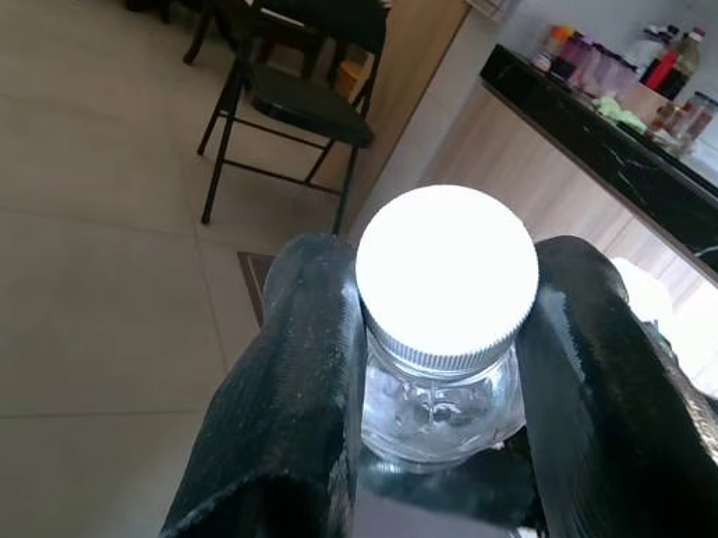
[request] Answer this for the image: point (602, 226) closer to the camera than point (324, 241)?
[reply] No
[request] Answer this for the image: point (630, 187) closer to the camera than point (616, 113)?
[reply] Yes
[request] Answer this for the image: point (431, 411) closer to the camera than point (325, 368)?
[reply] No
